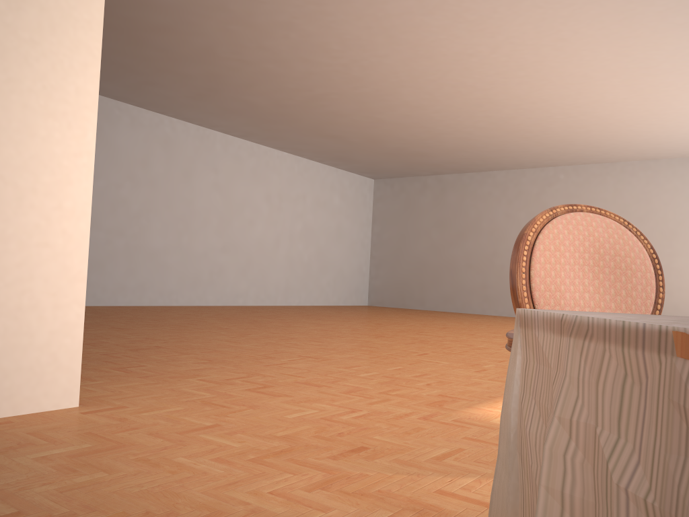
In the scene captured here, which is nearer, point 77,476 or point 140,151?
point 77,476

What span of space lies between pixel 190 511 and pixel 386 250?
16.9 meters

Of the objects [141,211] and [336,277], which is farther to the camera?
[336,277]

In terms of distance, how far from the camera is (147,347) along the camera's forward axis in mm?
5538

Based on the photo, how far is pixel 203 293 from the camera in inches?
531

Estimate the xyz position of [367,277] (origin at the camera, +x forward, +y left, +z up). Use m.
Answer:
(18.79, -0.73, -0.35)

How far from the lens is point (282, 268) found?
51.1 ft

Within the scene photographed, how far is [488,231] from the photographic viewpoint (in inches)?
653

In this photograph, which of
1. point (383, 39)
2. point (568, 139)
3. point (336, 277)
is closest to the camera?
point (383, 39)

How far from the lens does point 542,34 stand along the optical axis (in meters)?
7.65

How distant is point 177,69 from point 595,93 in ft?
22.4

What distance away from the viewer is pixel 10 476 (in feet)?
6.50

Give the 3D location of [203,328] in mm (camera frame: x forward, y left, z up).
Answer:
(7867, 1859, -822)

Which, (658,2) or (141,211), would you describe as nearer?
(658,2)

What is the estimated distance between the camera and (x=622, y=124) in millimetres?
11433

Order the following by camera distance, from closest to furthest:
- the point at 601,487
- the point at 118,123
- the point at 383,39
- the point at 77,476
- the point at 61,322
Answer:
1. the point at 601,487
2. the point at 77,476
3. the point at 61,322
4. the point at 383,39
5. the point at 118,123

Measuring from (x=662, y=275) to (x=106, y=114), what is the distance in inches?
461

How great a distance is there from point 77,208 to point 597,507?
114 inches

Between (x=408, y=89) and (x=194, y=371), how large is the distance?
716 cm

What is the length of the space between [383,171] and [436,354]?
1193cm

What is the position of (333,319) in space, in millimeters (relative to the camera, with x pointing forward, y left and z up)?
(11094, 206, -997)

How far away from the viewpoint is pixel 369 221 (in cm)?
1878

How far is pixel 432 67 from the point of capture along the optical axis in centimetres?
900
